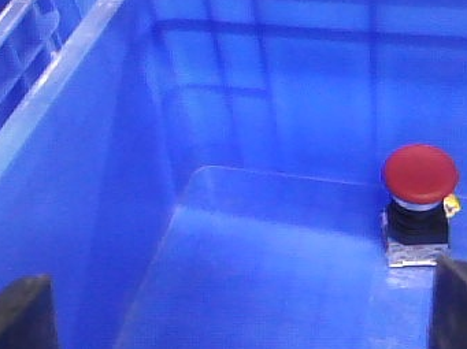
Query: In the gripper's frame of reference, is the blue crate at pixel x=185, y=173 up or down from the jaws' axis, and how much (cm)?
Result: down: 11.3
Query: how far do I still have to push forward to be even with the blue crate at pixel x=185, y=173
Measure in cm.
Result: 31.7
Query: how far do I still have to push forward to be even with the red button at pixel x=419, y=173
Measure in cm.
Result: 21.6
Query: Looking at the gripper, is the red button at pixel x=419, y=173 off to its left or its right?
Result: right
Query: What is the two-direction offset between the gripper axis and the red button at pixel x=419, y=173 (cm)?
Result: right: 9.6, then down: 6.9
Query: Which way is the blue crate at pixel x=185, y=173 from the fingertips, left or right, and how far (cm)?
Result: left: 3.2
